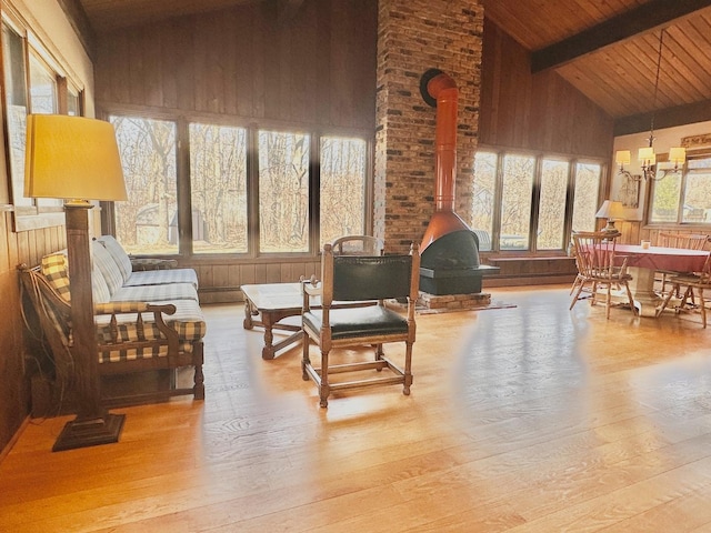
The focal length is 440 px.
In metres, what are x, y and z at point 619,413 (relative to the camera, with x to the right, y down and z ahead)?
(1.51, 0.84, 2.52)

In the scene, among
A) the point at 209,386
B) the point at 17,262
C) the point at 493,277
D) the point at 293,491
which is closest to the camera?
the point at 293,491

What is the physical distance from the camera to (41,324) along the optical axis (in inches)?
90.3

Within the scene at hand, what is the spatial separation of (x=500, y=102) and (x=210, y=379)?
5.64m

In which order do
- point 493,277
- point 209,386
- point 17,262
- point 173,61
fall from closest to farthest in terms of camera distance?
point 17,262 < point 209,386 < point 173,61 < point 493,277

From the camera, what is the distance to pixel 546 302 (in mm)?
5535

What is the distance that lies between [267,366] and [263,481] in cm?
136

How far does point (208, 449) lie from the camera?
2.07m

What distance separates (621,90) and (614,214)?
2.39 metres

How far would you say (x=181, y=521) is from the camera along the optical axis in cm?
159

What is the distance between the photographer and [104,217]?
4750mm

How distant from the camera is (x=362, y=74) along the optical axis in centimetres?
556

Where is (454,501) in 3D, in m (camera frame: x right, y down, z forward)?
(0.39, 0.92, 1.73)

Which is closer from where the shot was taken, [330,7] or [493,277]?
[330,7]

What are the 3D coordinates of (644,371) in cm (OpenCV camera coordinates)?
(211, 76, 320)

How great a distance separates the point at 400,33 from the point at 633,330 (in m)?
4.13

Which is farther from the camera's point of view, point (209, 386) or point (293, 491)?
point (209, 386)

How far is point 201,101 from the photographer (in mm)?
4949

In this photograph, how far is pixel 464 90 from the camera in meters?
5.62

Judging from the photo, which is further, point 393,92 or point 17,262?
point 393,92

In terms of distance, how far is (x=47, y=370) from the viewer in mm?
2436

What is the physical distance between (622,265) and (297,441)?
13.8ft

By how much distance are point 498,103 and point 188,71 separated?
424cm
